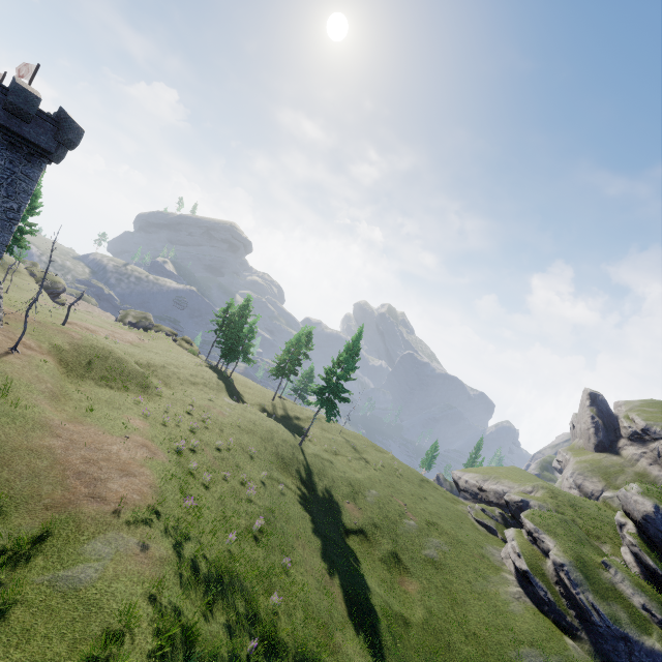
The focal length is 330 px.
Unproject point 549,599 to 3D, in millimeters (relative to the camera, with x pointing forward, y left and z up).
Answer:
(27688, -18300, -22453)

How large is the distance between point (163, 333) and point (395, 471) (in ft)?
158

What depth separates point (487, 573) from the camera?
101 feet

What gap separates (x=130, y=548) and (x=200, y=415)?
18.3 m

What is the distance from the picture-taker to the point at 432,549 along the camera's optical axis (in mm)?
31578

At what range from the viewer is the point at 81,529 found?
12.3 metres

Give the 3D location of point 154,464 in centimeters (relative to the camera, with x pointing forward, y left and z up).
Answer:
(1823, 972, -738)

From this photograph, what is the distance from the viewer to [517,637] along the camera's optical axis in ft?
80.8

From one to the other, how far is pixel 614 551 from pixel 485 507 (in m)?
13.2

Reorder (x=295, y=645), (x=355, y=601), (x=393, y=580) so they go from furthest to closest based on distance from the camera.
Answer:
(x=393, y=580) → (x=355, y=601) → (x=295, y=645)

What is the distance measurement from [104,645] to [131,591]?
2.04 metres

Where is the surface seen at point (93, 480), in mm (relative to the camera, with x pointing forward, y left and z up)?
(14719, 10556, -6646)

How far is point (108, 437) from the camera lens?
61.0ft

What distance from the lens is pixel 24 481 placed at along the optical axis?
13.4 meters

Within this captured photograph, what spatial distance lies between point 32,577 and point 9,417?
912cm

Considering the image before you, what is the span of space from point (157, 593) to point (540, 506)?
44.3 meters

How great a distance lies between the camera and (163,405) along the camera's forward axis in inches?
1115

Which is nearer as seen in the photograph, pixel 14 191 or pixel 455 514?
pixel 14 191

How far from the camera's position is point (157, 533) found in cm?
1362

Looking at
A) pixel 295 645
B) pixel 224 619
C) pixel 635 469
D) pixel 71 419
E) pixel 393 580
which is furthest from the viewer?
pixel 635 469

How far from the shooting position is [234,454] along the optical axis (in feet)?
89.1

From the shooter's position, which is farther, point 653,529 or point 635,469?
point 635,469

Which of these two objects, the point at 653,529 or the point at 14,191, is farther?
the point at 653,529
